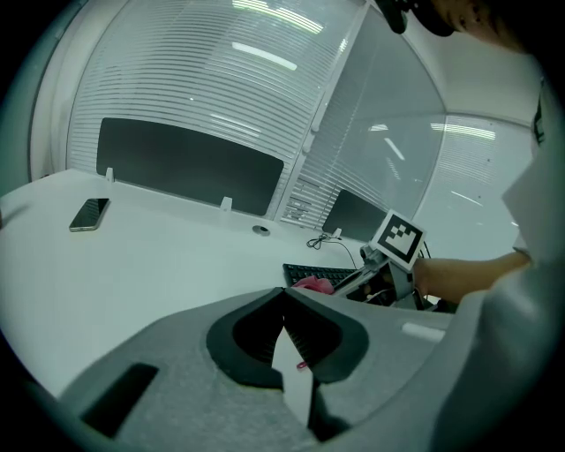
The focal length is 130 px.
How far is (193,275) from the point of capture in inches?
8.18

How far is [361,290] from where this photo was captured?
160 mm

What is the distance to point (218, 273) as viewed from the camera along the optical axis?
0.24m

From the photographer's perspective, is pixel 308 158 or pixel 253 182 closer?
pixel 253 182

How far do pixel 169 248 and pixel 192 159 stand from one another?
316mm

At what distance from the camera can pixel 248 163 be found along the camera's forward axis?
0.44 metres

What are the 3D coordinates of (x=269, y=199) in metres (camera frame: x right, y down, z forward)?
(-0.053, -0.099, 0.524)

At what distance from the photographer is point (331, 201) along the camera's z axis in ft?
2.16

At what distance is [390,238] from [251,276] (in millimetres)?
259

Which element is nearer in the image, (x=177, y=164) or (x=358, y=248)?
(x=177, y=164)

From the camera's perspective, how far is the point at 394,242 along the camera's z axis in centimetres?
14.7

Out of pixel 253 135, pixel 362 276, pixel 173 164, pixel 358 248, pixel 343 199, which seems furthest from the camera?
pixel 358 248

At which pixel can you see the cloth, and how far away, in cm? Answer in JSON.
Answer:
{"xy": [312, 283], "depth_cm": 20.5}

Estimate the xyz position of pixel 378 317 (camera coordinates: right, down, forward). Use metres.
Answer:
(0.052, 0.051, 0.054)

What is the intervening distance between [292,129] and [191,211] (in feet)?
1.60

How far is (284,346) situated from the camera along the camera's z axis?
0.16 m

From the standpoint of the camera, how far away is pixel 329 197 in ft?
2.11

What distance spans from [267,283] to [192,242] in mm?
199
